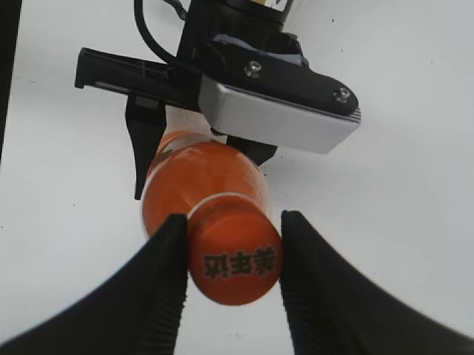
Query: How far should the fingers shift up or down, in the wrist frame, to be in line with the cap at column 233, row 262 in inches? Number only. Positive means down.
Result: +0.2
